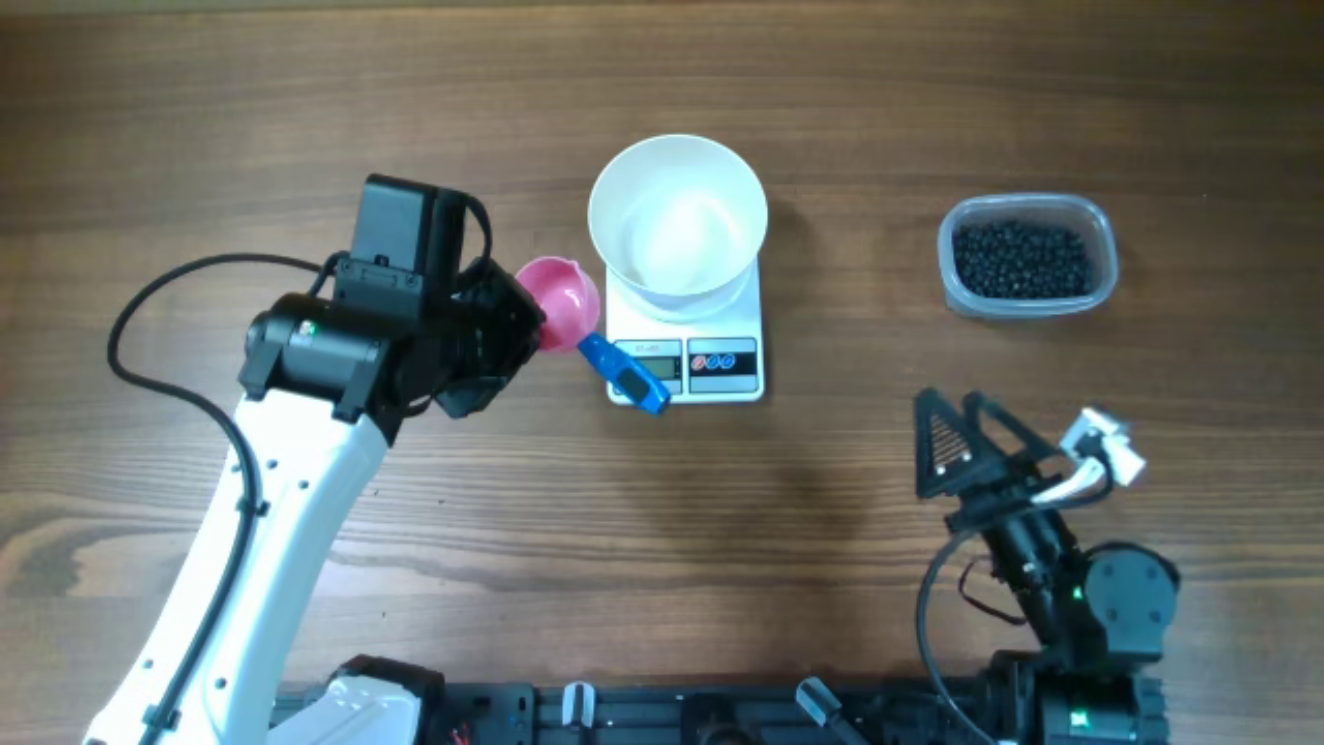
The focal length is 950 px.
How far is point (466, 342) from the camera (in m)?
0.598
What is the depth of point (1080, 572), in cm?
60.2
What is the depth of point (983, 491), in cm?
73.1
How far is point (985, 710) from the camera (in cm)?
70.4
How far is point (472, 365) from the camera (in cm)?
61.4
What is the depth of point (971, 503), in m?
0.729
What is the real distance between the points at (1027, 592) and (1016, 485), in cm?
8.2
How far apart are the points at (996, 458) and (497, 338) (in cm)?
35.0
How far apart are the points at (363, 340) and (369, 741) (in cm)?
29.0
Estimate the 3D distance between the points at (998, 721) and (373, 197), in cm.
57.7
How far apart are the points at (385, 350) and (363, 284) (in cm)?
7.4
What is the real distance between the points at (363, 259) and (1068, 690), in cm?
53.3
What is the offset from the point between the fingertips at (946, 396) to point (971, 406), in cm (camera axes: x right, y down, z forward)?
3.1, 0.9, 3.6
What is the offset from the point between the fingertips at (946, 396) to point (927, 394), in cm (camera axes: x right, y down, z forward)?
-2.7, -0.3, -4.4
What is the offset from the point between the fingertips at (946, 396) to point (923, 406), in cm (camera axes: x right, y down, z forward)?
-3.0, 0.7, -4.3
